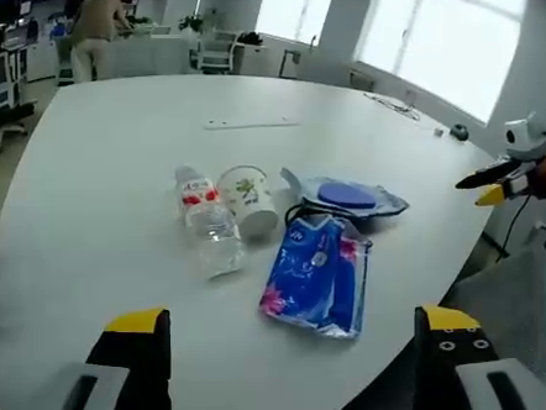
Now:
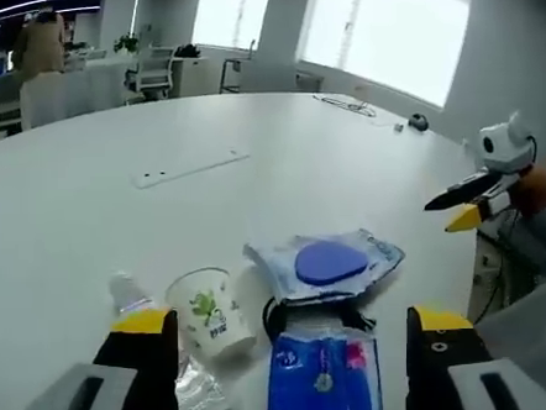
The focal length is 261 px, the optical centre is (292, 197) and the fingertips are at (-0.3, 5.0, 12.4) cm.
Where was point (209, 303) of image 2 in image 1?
[249, 185]
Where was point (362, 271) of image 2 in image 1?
[370, 207]
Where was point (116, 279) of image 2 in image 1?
[181, 169]
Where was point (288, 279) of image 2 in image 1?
[310, 195]
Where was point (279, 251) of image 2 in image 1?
[309, 180]
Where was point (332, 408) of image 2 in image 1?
[321, 279]
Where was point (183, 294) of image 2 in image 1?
[232, 179]
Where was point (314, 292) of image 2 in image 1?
[328, 204]
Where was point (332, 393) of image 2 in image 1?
[324, 268]
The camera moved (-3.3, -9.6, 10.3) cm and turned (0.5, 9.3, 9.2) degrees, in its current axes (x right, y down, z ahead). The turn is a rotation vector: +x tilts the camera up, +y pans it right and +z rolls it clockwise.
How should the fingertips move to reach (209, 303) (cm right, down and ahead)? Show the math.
Match in image 1: (249, 185)
Lens distortion: too large to triangulate
Depth ≈ 21.4 cm
Right of the camera ≈ -7.5 cm
Down from the camera ≈ 9.6 cm
Offset = (right, down, depth) - fingertips = (-7.5, 9.6, 21.4) - (-0.3, 5.0, 12.4) = (-7.2, 4.6, 9.0) cm
Is that point where the fingertips would close? no
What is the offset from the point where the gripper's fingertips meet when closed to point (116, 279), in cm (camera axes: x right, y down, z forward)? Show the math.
Match in image 1: (181, 169)
Lens distortion: too large to triangulate
Depth ≈ 21.9 cm
Right of the camera ≈ -18.6 cm
Down from the camera ≈ 8.6 cm
Offset = (right, down, depth) - fingertips = (-18.6, 8.6, 21.9) - (-0.3, 5.0, 12.4) = (-18.3, 3.6, 9.5) cm
Is that point where the fingertips would close? no
